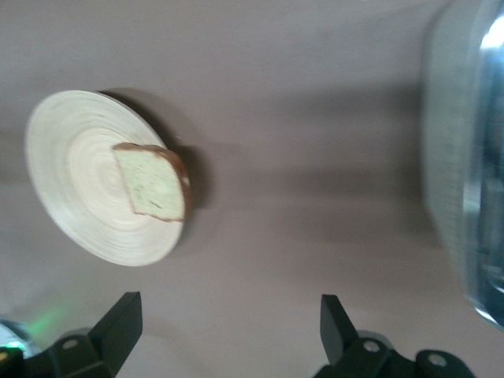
Query: Would the toaster at <465, 180> need a longer hook than the bread at <153, 185> to pull it in to the camera?
Result: no
Query: Of the toaster at <465, 180> and the bread at <153, 185>, is the bread at <153, 185> the one that isn't nearer the camera?
Result: yes
Query: Splitting the photo into two halves along a vertical line through the gripper, is the toaster at <465, 180> found in the right or left part?
Result: right
Query: Which side of the image is free of the toaster at <465, 180>, right or left?
Result: left
